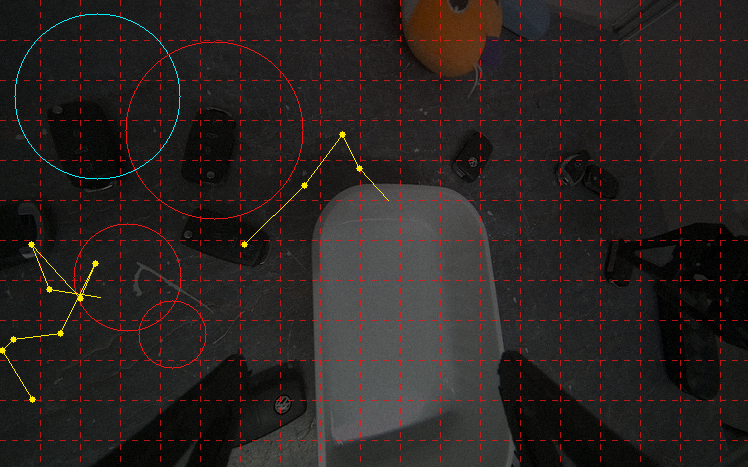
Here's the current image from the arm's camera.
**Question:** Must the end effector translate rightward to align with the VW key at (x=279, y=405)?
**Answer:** no

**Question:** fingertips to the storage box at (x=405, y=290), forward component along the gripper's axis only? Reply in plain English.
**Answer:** I'd say 15.3 centimeters.

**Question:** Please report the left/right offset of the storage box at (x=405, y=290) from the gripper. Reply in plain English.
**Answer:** Should be 3.4 centimeters to the right.

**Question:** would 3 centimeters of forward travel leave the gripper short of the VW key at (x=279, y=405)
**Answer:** yes

